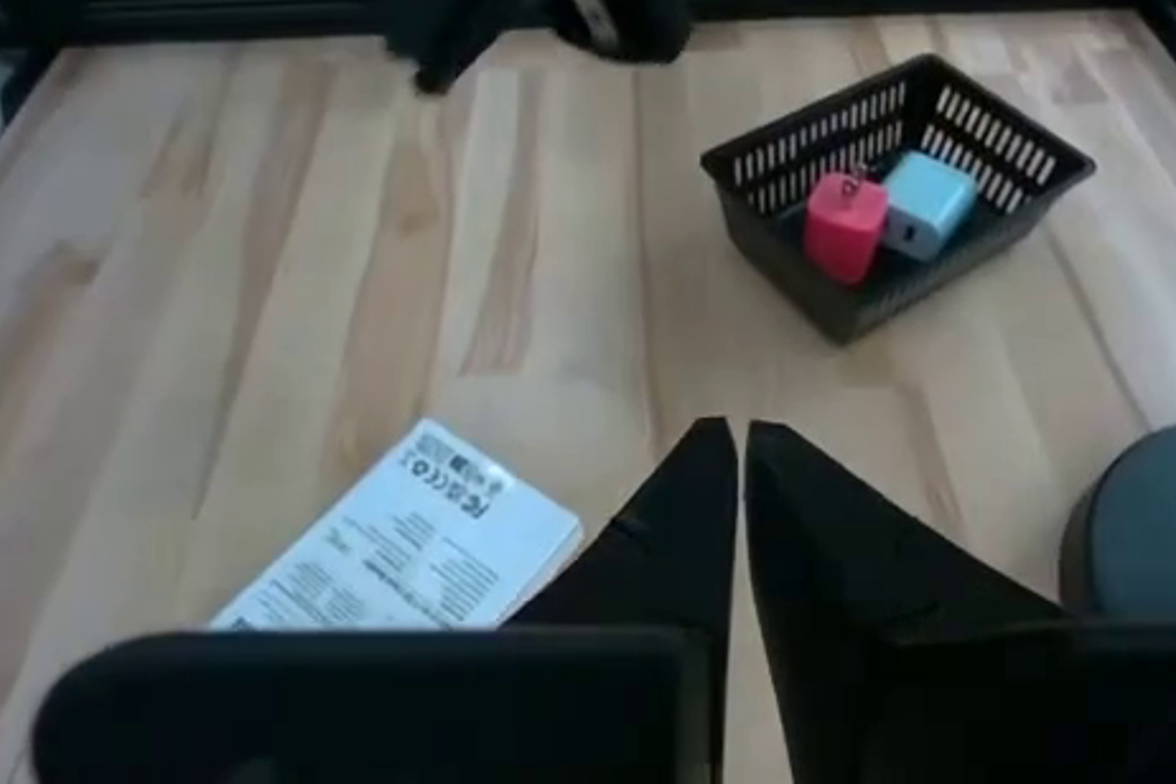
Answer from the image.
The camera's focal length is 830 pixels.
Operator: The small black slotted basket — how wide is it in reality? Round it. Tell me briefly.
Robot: About 16 centimeters across.
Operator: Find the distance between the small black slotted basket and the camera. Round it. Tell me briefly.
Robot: 45 centimeters or so.
